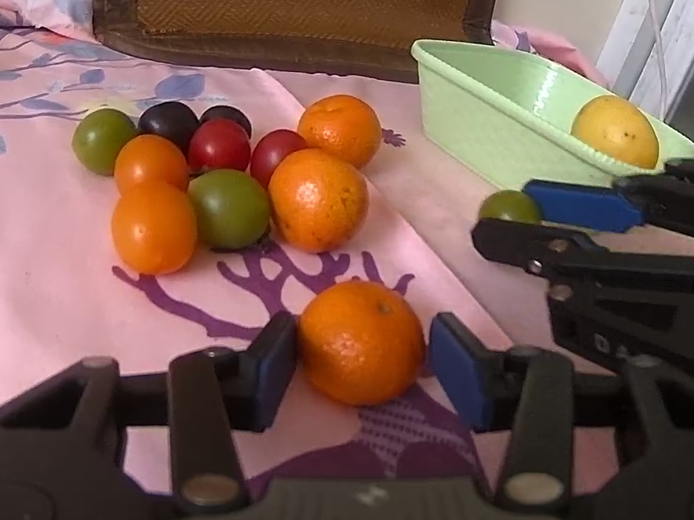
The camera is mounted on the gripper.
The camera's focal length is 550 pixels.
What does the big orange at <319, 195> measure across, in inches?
1.4

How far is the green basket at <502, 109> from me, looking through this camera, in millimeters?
276

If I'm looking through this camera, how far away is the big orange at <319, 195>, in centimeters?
19.3

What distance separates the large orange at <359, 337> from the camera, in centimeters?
14.3

